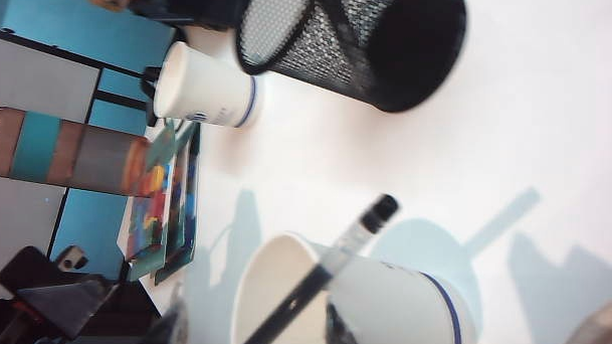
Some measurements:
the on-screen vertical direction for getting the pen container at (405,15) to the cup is down
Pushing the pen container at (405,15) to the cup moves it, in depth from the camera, farther
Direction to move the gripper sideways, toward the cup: left.
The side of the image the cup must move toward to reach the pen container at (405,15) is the right.
